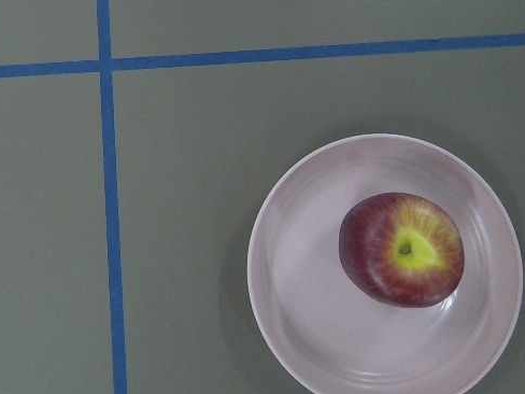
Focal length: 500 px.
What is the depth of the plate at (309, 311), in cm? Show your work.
Real span ≈ 20.1 cm
Opposite edges: (247, 265), (521, 265)
Apparent span = 521 − 247 = 274 px
Depth = focal length × real span / apparent span = 500 × 20.1 / 274 = 36.7 cm
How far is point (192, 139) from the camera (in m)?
0.401
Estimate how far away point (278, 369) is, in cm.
38.2
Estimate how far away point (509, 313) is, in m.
0.365
